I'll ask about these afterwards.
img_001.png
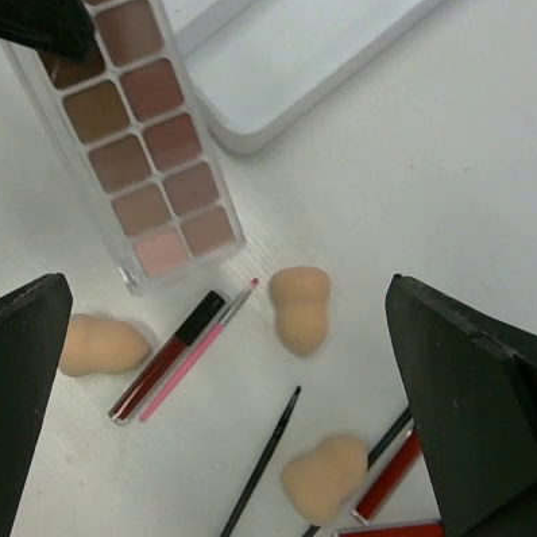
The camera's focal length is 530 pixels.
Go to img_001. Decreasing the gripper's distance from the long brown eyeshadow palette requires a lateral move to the left.
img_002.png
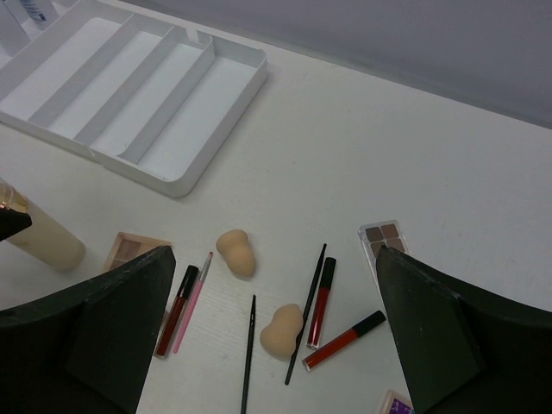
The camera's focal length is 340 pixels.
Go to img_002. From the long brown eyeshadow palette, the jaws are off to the left as seen in the photo.
